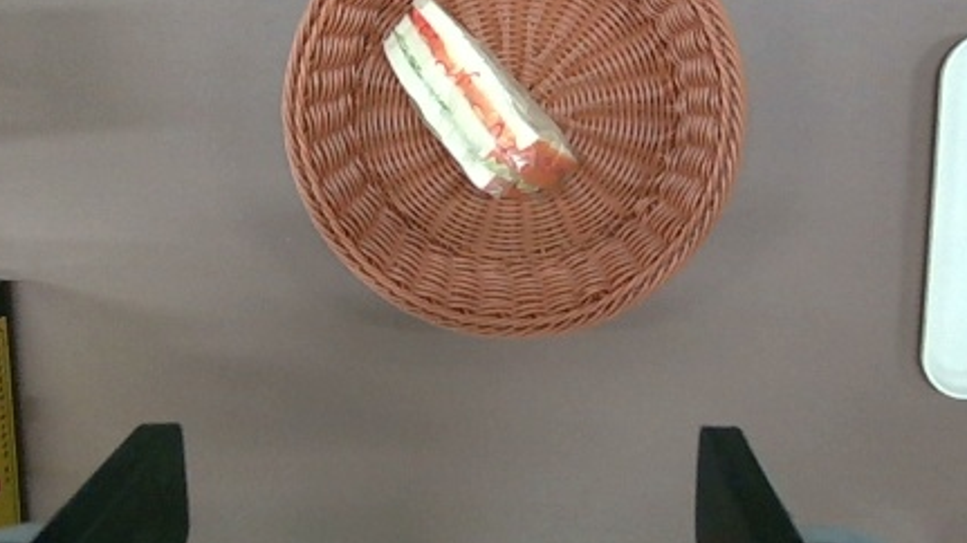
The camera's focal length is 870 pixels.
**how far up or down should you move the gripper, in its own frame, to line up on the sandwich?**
Up by 1.2 inches

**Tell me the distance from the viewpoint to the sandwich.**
19.8 inches

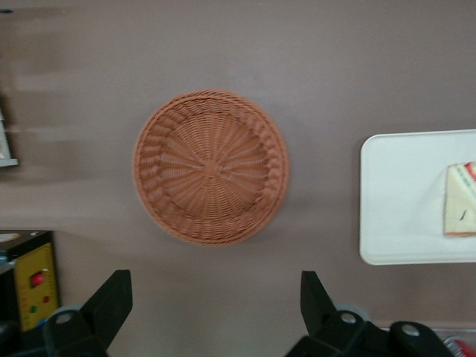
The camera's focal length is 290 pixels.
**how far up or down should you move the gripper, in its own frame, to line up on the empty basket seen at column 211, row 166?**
Up by 0.6 inches

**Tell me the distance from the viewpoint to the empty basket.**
22.7 inches

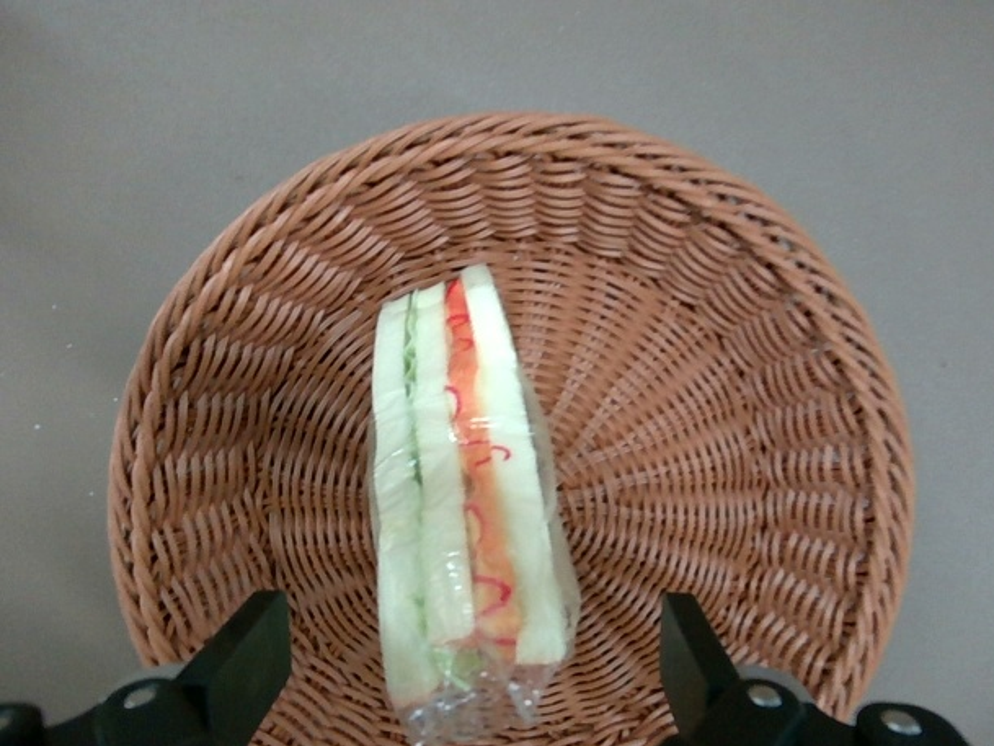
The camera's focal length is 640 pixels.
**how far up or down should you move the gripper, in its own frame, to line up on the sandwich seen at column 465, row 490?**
Up by 0.9 inches

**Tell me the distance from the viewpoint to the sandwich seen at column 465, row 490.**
7.2 inches

